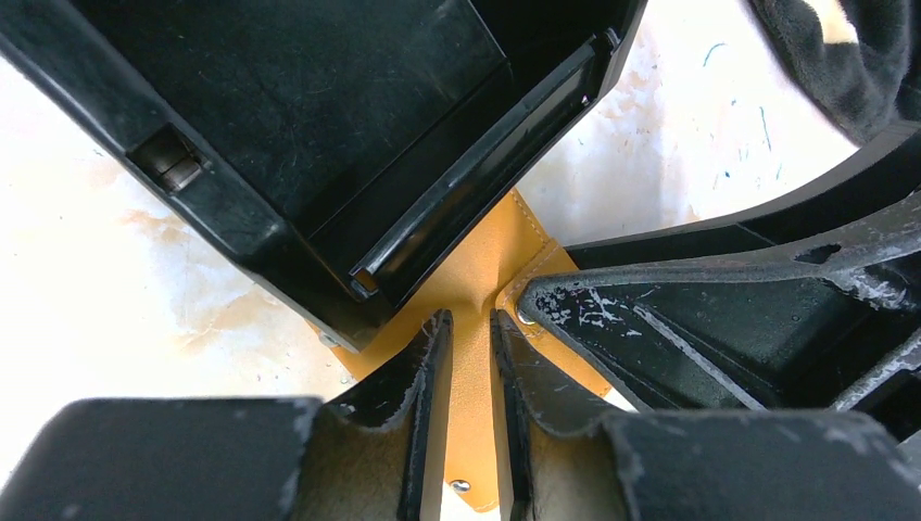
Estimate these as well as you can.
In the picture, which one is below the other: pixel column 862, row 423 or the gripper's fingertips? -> pixel column 862, row 423
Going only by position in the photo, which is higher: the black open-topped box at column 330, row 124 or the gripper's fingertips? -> the black open-topped box at column 330, row 124
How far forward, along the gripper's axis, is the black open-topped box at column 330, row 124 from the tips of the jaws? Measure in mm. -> 42
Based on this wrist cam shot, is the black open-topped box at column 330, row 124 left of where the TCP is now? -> yes
